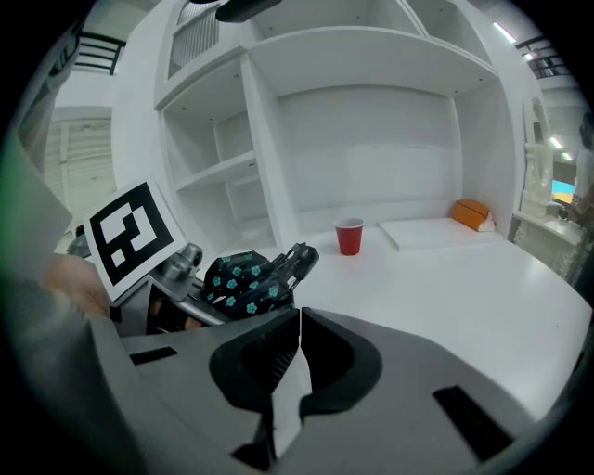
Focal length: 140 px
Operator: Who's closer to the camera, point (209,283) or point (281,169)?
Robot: Point (209,283).
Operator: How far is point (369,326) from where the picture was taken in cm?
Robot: 7.2 cm.
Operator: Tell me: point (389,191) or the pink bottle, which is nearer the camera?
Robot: I can't spot any pink bottle.
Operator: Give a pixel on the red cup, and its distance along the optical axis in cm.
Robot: (350,235), 30.8 cm
